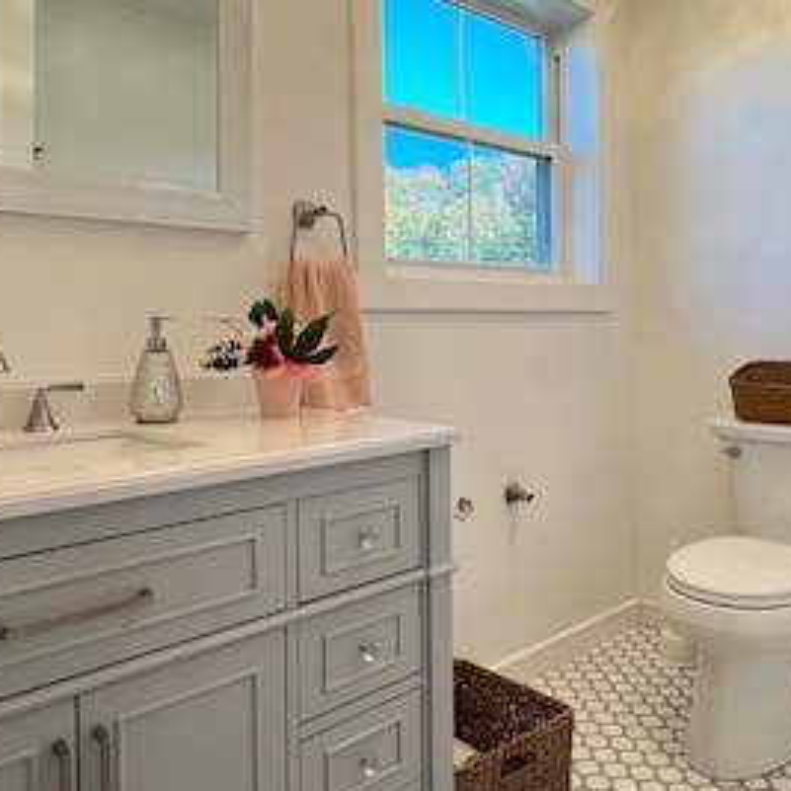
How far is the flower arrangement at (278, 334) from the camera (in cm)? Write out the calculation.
Endpoints: (205, 352), (338, 349)
Physical size ~ 25.4 cm
Apparent size = sqrt((338 - 205)**2 + (352 - 349)**2) = 133 px
Focal length ~ 770 px
Distance = focal length * physical size / apparent size = 770 * 25.4 / 133 = 147.1 cm
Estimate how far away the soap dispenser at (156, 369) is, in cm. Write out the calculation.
Endpoints: (156, 314), (156, 425)
Physical size ~ 20.4 cm
Apparent size = 425 - 314 = 111 px
Distance = focal length * physical size / apparent size = 770 * 20.4 / 111 = 141.5 cm
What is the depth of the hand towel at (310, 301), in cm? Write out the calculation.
Endpoints: (315, 254), (339, 411)
Physical size ~ 34.9 cm
Apparent size = sqrt((339 - 315)**2 + (411 - 254)**2) = 159 px
Distance = focal length * physical size / apparent size = 770 * 34.9 / 159 = 169.0 cm
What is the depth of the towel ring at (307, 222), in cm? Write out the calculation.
Endpoints: (287, 247), (351, 247)
Physical size ~ 14.3 cm
Apparent size = 351 - 287 = 64 px
Distance = focal length * physical size / apparent size = 770 * 14.3 / 64 = 172.0 cm
